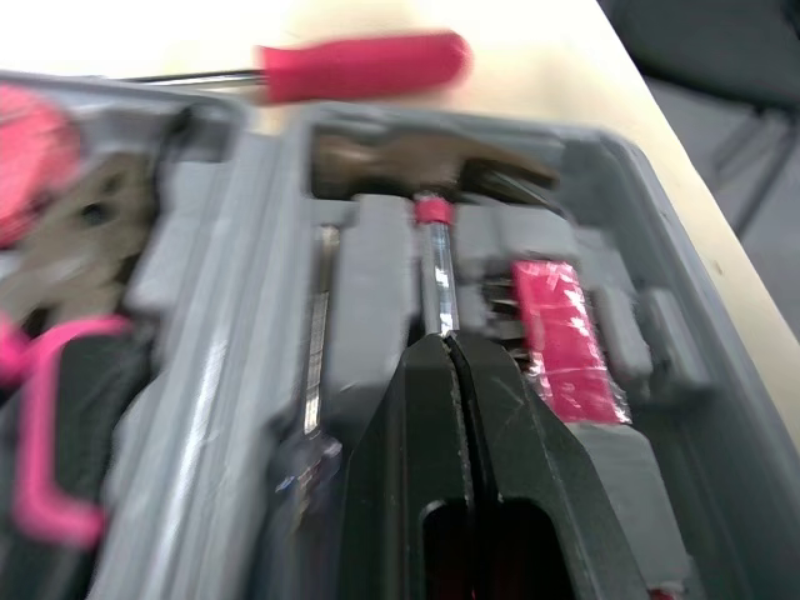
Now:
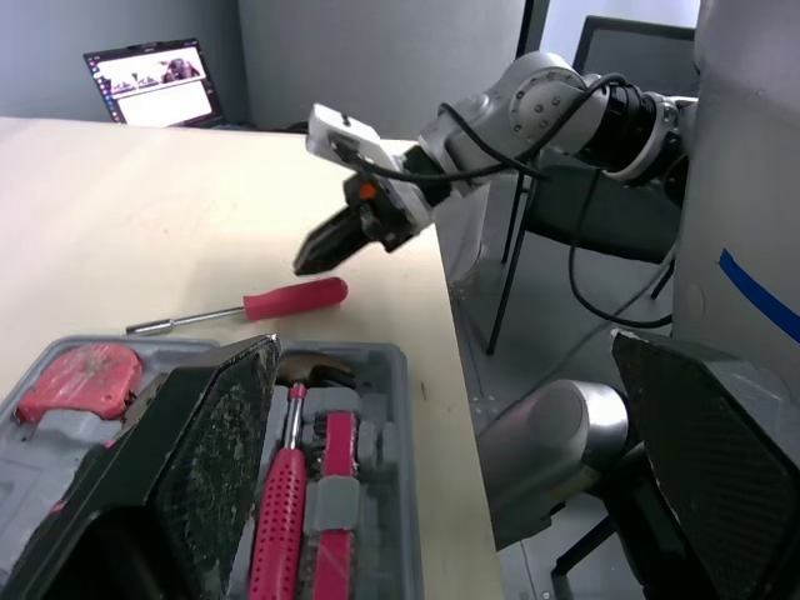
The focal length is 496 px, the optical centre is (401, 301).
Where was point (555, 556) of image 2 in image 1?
hidden
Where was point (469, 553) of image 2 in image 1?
out of view
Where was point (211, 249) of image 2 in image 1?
out of view
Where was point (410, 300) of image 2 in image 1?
[583, 75]
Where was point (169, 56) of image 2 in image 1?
out of view
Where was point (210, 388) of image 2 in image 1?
on the gripper
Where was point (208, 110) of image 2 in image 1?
out of view
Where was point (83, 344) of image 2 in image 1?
out of view
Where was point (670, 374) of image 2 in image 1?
on the gripper
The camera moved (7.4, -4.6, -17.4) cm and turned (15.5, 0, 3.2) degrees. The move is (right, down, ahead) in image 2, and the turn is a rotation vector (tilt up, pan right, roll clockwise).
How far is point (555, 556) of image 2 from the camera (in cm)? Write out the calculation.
In image 1: hidden, so can't triangulate
Estimated depth ≈ 94.5 cm
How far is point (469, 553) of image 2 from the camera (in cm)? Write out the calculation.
In image 1: out of view, so can't triangulate
Estimated depth ≈ 25.7 cm
